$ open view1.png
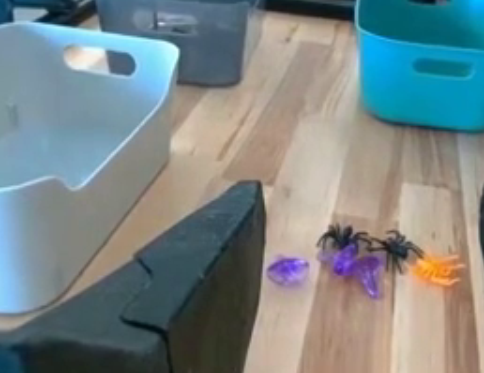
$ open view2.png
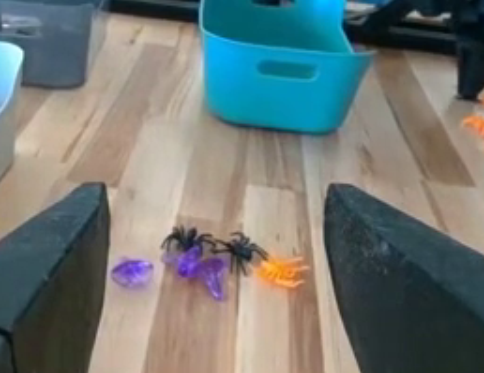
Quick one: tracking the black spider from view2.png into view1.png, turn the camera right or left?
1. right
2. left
1
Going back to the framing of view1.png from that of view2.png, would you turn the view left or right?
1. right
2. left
2
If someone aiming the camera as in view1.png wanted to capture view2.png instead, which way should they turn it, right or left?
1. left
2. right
2
